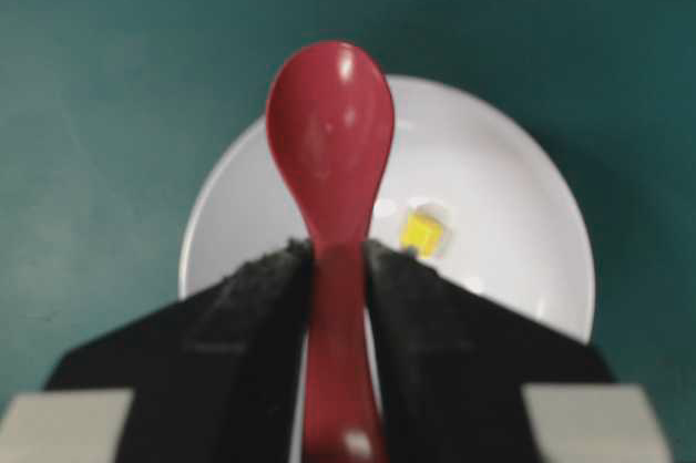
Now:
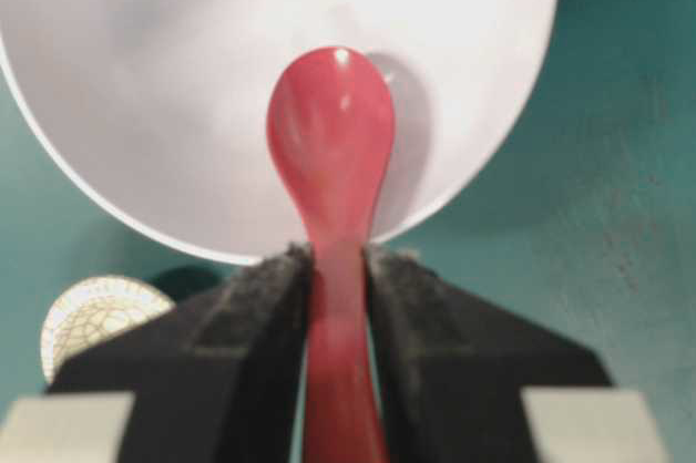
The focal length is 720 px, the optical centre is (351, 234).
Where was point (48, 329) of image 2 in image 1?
out of view
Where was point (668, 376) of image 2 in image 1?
out of view
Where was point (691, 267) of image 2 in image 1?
out of view
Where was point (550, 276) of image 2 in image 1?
out of view
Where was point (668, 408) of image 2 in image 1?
out of view
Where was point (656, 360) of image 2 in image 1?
out of view
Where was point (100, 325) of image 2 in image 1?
out of view
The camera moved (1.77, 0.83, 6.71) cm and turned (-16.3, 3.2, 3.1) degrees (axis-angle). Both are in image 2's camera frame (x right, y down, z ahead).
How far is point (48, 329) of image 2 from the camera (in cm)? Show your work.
Same point in image 1: out of view, so can't triangulate
Depth ~ 27.8 cm
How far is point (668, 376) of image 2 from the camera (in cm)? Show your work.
Same point in image 1: out of view, so can't triangulate
Depth ~ 28.1 cm
